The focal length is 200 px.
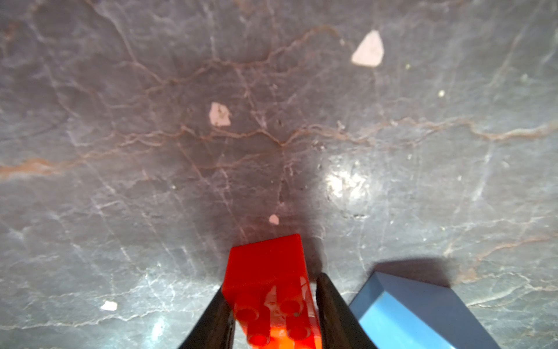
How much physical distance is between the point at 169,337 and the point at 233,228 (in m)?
0.091

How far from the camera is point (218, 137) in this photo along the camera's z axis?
0.067 metres

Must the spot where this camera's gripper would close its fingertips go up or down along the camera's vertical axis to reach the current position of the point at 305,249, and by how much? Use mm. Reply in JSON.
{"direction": "up", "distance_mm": 18}

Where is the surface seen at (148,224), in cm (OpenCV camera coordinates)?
(-5.4, 2.0, 8.1)

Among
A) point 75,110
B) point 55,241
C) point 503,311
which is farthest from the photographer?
point 503,311

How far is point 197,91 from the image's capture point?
0.060m

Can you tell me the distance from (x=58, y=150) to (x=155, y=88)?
0.042 meters

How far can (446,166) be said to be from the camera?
73 mm

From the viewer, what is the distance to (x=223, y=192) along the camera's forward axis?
0.076 metres

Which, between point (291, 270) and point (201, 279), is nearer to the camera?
point (291, 270)

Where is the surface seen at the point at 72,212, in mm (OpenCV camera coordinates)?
(-81, 15, 78)

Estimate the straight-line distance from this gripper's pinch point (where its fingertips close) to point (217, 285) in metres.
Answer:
0.030

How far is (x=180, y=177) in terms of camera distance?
73 millimetres

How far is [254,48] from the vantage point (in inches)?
2.21

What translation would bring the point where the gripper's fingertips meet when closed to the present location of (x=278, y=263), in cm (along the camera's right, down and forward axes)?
(0.1, -1.9, -1.9)

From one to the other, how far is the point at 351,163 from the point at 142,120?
0.239 ft

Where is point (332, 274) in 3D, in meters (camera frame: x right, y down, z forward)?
(0.028, 0.047, 0.098)

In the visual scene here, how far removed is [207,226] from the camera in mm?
83

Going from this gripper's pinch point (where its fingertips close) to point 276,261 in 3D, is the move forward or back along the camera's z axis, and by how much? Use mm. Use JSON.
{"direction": "back", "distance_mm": 18}

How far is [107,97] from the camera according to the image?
60 millimetres

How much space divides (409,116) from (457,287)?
3.93 inches

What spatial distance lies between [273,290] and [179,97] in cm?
6.9

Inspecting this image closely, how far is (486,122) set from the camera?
6.7 cm

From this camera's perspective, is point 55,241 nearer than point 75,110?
No

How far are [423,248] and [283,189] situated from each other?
0.239 ft

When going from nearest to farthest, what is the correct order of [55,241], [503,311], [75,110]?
[75,110] → [55,241] → [503,311]
